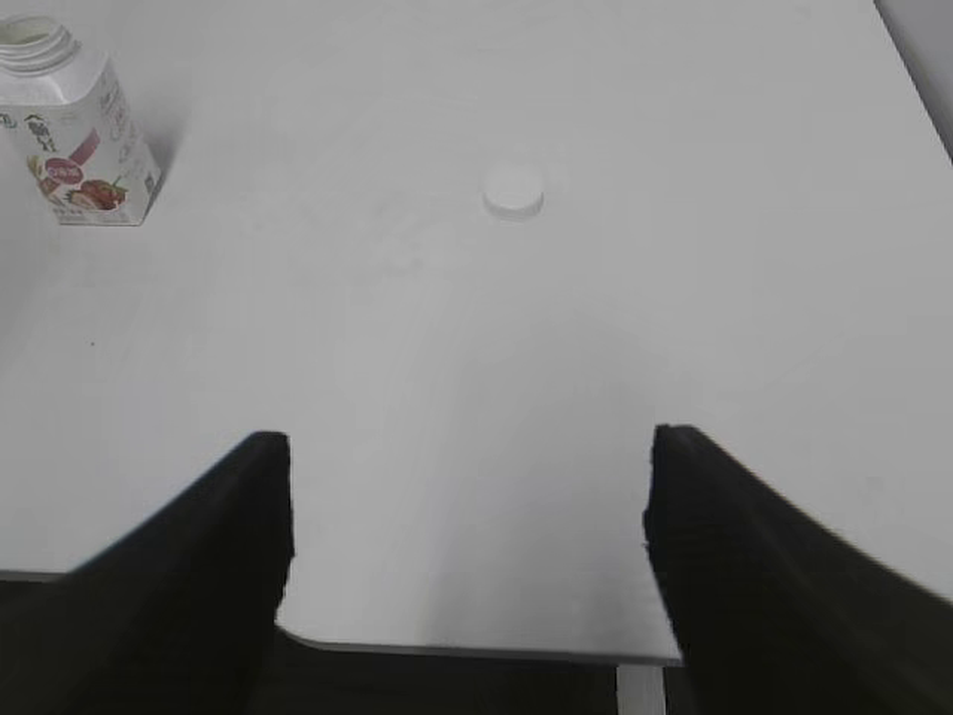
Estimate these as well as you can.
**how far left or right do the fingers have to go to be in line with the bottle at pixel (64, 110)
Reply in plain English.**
The lateral shift required before the jaws line up with the bottle at pixel (64, 110) is 0.217 m left.

